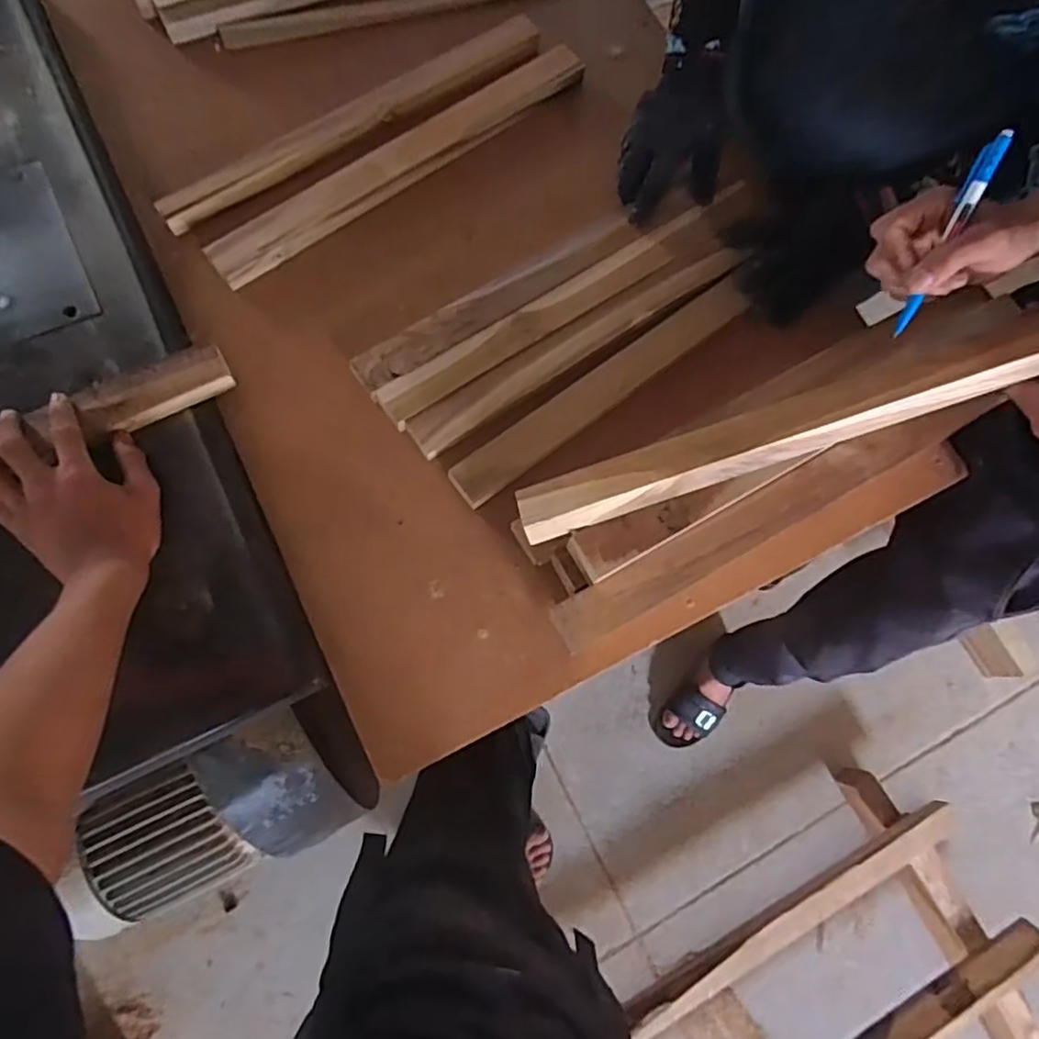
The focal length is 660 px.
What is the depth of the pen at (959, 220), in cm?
46.8
